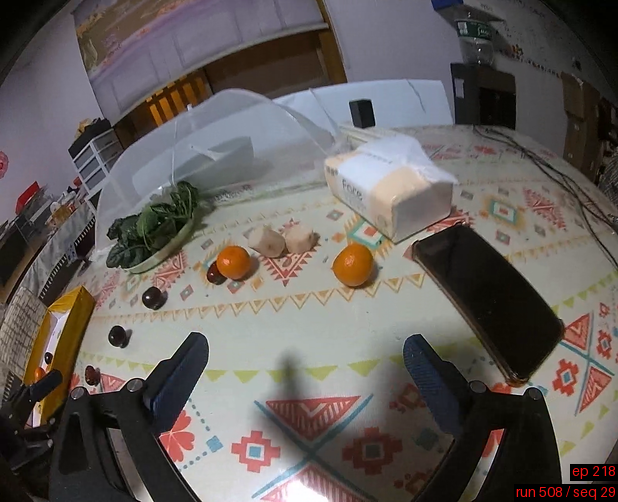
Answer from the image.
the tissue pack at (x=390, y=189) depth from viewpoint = 0.199 meters
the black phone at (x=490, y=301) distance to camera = 0.142 meters
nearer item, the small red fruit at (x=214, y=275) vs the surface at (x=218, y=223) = the small red fruit at (x=214, y=275)
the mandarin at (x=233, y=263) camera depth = 0.234 meters
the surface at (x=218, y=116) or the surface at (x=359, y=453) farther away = the surface at (x=218, y=116)
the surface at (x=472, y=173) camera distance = 0.288 meters
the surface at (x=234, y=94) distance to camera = 0.348 meters
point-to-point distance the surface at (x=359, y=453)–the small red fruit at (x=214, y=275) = 0.219 meters
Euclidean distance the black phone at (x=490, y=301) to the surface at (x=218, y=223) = 0.373 meters
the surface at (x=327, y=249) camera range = 0.249 meters
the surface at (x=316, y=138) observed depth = 0.321 meters
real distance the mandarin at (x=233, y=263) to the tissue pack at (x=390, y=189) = 0.168 meters
